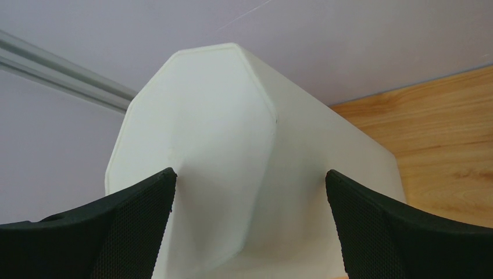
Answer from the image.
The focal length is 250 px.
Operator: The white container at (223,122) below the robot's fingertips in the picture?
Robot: No.
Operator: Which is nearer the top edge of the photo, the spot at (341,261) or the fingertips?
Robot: The fingertips are nearer the top of the photo than the spot at (341,261).
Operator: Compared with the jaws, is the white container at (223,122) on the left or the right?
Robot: Confirmed: left.
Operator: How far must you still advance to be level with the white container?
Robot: 0.006 meters or so.
